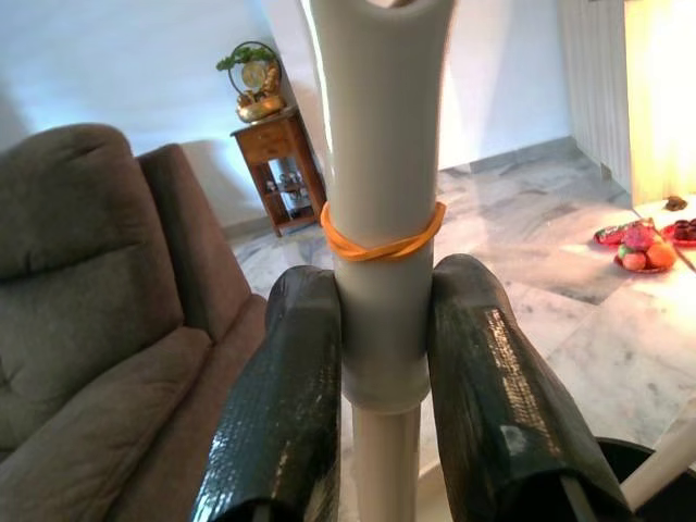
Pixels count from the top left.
Looking at this photo, is the broom handle at (x=381, y=196) or the spot at pixel (x=101, y=353) farther from where the picture was taken? Answer in a sentence. It would be the spot at pixel (x=101, y=353).
What's the extra depth of the spot at pixel (x=563, y=314) beyond the spot at pixel (x=201, y=364)? Measure in cm. Tell me briefly. 52.7 cm farther.
What's the depth to the spot at pixel (x=392, y=493)? Measure in cm. Tell me briefly. Close to 12.2 cm.
From the camera's viewpoint, is the spot at pixel (x=352, y=209) closer in than the spot at pixel (x=120, y=191)? (Y/N) Y
